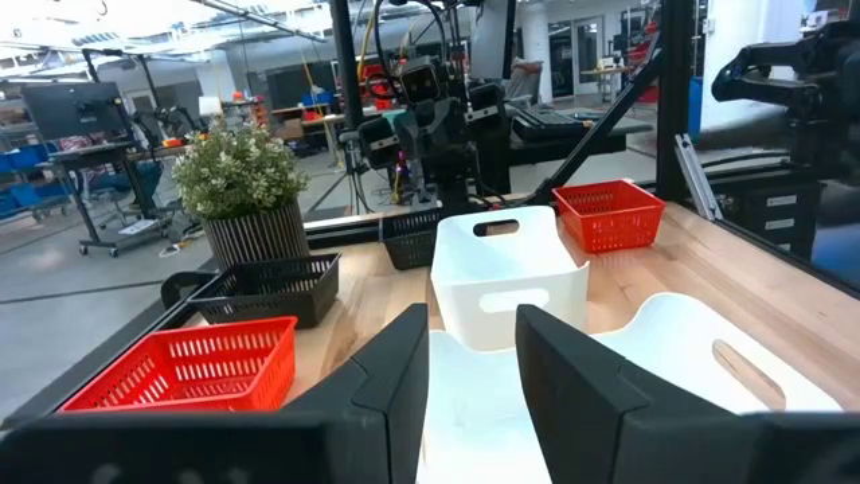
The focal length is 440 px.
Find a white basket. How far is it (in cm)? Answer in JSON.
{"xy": [479, 291], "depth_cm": 38.4}
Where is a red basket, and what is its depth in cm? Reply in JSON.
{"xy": [219, 367], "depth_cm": 46.9}
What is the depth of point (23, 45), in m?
3.86
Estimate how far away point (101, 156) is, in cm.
388.4
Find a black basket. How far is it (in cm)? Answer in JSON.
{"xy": [276, 277], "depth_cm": 63.2}
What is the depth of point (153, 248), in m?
3.34
